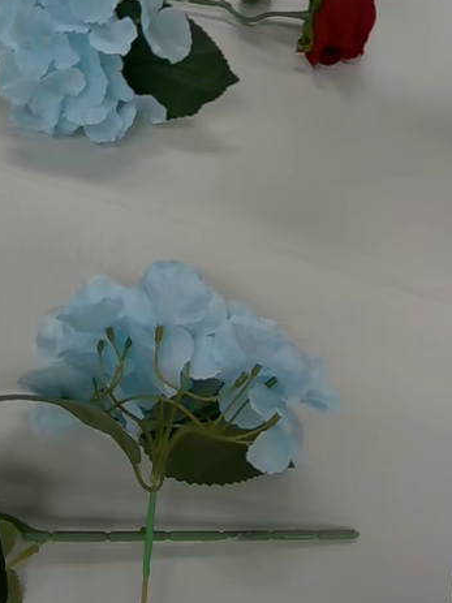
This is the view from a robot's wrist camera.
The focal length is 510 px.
Query: depth check: the spot at 239,345 vs the spot at 397,390, which is farther
Answer in JSON.
Result: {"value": "spot at 397,390"}
Query: distance from camera to the spot at 239,248, in m? No need to be exact. Answer in JSON.
Result: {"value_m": 0.40}
Query: Is the spot at 141,300 nearer the camera than the spot at 443,29, or is it the reverse? Answer in JSON.
Result: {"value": "spot at 141,300"}
Query: the depth at the spot at 240,522, in m? No need to be exact. Answer in JSON.
Result: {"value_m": 0.32}
Query: Quick one: depth of the spot at 167,124, in m? No need to be exact. Answer in JSON.
Result: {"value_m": 0.42}
Query: How far apart, point to point, are the spot at 239,248 and the spot at 167,124, in m? No need to be exact. Answer in JSON.
Result: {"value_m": 0.13}
